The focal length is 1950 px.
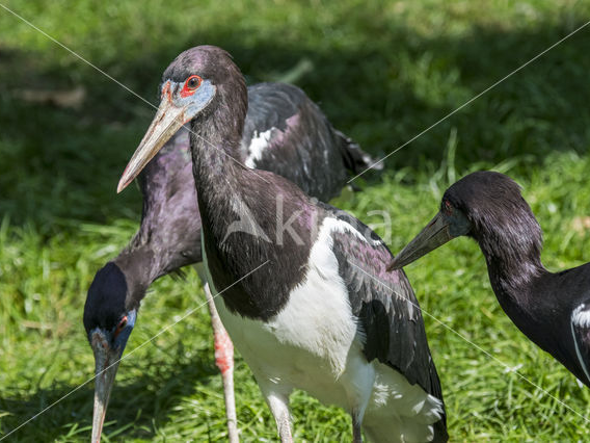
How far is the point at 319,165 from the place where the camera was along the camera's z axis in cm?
898

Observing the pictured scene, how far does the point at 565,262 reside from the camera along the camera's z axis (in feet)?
32.2

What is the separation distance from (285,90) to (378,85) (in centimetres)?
468

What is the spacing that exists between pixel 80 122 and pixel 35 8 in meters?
2.66

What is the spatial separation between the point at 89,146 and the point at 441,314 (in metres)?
4.52

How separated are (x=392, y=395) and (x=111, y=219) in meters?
4.36

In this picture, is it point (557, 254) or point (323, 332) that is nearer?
point (323, 332)

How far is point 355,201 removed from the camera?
36.7 ft

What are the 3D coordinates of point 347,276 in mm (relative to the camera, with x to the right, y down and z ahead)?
(181, 189, 6745)

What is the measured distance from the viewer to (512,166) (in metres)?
11.4

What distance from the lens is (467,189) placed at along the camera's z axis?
643 centimetres

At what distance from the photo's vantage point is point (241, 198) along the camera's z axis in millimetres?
6517

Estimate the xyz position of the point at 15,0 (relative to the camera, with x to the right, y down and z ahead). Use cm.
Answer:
(-241, -190, 1678)

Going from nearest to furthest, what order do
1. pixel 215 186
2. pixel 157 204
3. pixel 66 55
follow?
pixel 215 186 → pixel 157 204 → pixel 66 55

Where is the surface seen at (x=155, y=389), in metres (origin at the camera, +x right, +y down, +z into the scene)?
(-0.65, 0.77, 9.01)

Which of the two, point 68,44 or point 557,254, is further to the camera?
point 68,44

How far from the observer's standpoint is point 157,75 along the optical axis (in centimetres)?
1470

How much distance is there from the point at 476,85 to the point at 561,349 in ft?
23.5

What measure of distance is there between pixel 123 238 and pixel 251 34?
4.50m

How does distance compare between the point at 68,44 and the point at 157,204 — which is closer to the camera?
the point at 157,204

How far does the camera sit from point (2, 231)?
1118cm

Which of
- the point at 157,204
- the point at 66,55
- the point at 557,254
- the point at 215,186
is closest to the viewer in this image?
the point at 215,186

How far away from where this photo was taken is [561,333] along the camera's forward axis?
6260 mm
